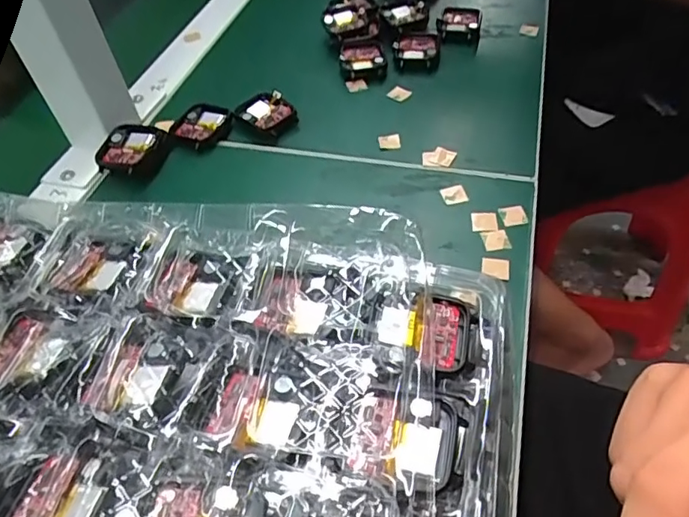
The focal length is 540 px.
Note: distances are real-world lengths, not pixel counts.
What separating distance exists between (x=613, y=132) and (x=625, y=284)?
620mm

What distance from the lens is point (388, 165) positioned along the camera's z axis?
37.3 cm

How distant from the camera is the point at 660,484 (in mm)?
166

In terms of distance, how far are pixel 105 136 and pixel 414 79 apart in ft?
0.790

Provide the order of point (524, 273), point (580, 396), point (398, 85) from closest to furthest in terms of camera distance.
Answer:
point (524, 273), point (398, 85), point (580, 396)

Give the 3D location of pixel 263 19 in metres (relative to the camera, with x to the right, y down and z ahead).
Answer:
(-0.079, -0.232, 0.522)

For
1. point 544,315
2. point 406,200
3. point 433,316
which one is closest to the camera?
point 433,316

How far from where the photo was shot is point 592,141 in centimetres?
72.4

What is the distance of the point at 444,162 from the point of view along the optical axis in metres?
0.370

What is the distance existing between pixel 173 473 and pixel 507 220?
237mm

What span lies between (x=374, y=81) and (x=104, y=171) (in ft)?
0.720

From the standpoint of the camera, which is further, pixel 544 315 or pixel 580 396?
pixel 544 315

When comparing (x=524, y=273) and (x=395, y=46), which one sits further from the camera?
(x=395, y=46)

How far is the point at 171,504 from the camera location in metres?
0.184

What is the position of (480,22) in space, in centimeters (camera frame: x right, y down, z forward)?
(12.1, -21.0, 47.7)

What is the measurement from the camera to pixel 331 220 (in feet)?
0.763

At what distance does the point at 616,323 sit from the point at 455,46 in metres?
0.775

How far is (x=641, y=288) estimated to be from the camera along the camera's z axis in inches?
47.38

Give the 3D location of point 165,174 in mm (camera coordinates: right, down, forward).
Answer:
(-129, -61, 388)

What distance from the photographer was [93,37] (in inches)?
14.11

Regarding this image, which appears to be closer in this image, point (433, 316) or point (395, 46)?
point (433, 316)

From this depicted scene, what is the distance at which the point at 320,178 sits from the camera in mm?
375

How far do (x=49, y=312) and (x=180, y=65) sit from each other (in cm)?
31.2
